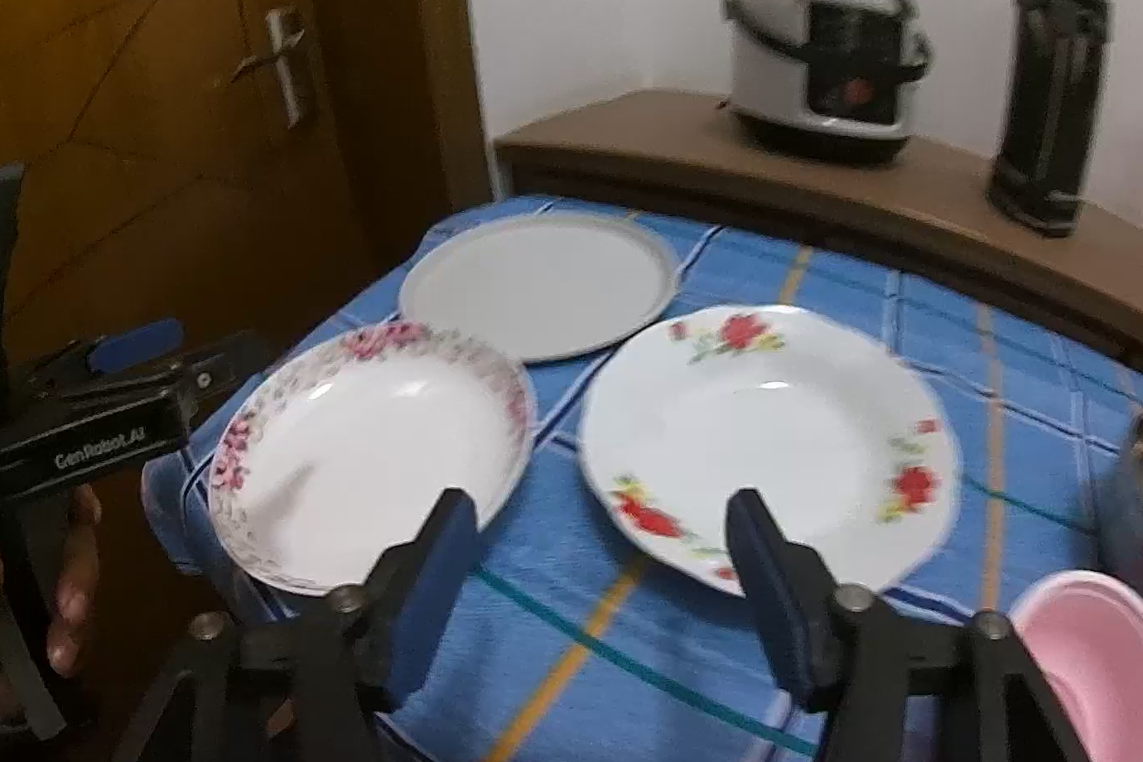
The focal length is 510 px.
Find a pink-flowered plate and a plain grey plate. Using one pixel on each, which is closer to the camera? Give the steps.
Pink-flowered plate: pixel (373, 450), depth ≈ 24.4 cm
Plain grey plate: pixel (539, 285), depth ≈ 36.4 cm
Depths: 24.4 < 36.4
Answer: pink-flowered plate
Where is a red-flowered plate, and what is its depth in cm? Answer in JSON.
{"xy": [771, 434], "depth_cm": 24.2}
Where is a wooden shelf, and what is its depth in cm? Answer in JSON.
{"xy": [862, 185], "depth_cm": 40.0}
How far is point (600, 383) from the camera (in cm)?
23.9
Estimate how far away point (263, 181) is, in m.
0.493
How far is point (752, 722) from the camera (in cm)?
14.0
